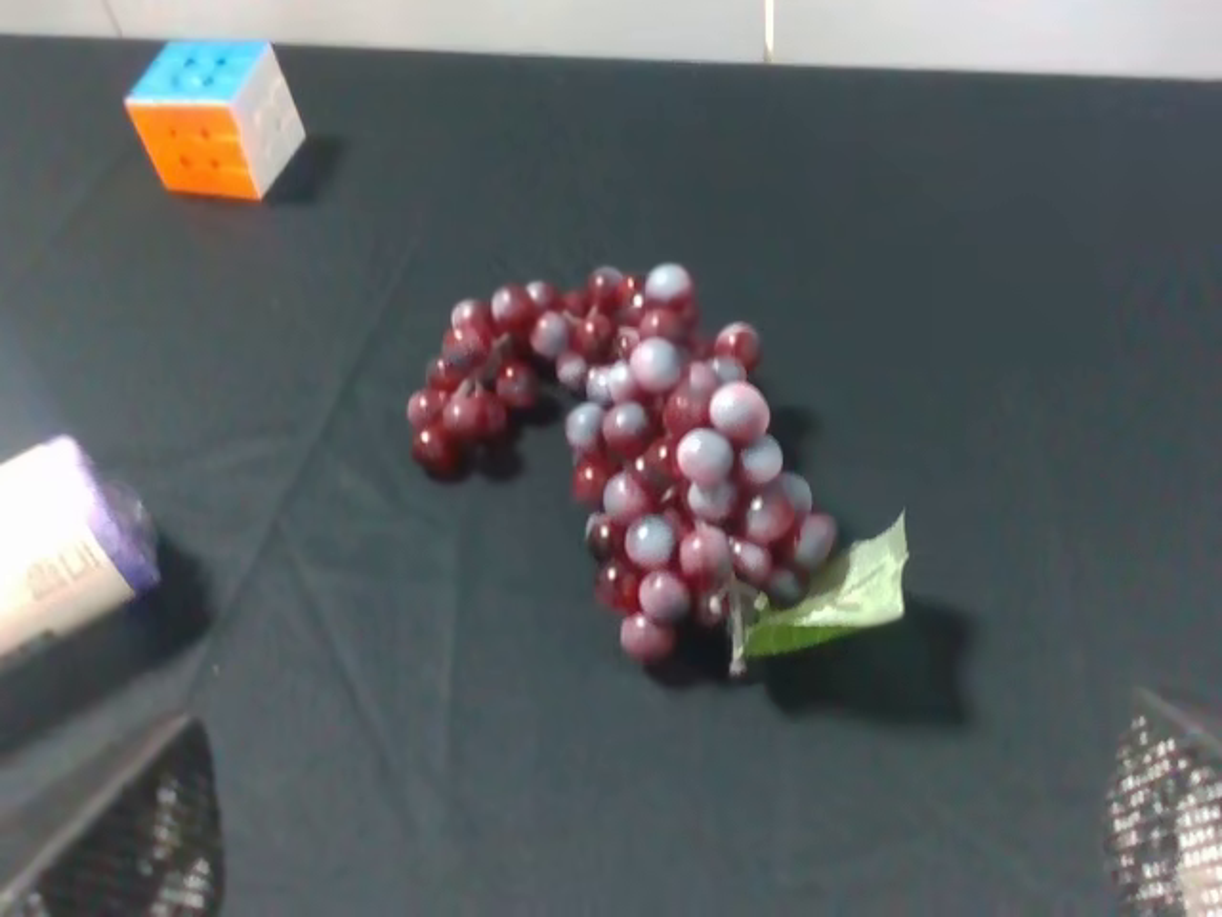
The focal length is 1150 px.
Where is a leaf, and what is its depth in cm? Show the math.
Pixel: (854, 593)
Edge pixels: (748, 653), (904, 564)
Size in pixels = sqrt((904 - 748)^2 + (653 - 564)^2) = 180 px
Physical size: about 6.0 cm
Depth = focal length * physical size / size in pixels = 1150 * 6.0 / 180 = 38.3 cm
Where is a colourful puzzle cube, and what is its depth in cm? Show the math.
Pixel: (210, 106)
Edge pixels: (132, 121), (300, 121)
Size in pixels = 300 - 132 = 168 px
Physical size: about 7.7 cm
Depth = focal length * physical size / size in pixels = 1150 * 7.7 / 168 = 52.7 cm
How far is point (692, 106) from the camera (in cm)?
62.5
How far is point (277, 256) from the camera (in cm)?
54.3
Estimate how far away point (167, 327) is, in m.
0.52
